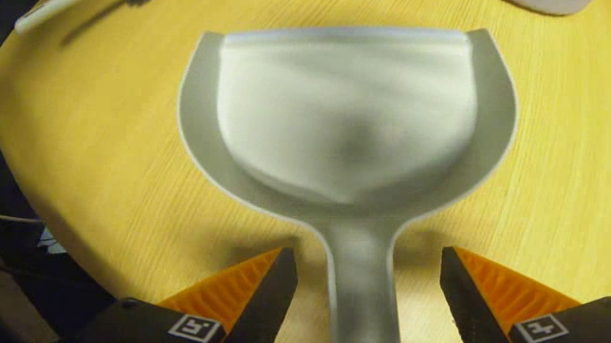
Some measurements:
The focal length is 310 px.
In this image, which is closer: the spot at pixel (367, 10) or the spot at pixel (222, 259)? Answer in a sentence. Between the spot at pixel (222, 259) and the spot at pixel (367, 10), the nearer to the camera turns out to be the spot at pixel (222, 259).
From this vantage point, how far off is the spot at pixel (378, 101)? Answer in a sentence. Along the camera's viewing axis, the spot at pixel (378, 101) is 18.5 centimeters out.
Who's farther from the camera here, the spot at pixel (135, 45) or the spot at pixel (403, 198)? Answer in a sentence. From the camera's viewpoint, the farther of the spot at pixel (135, 45) and the spot at pixel (403, 198) is the spot at pixel (135, 45).
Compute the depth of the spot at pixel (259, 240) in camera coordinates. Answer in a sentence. The distance between the lens and the spot at pixel (259, 240) is 17.8 centimeters.
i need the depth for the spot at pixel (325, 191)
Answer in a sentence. Along the camera's viewing axis, the spot at pixel (325, 191) is 17.7 centimeters out.
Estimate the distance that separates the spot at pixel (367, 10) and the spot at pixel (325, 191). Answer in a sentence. The real-world distance between the spot at pixel (367, 10) and the spot at pixel (325, 191) is approximately 16.8 centimeters.
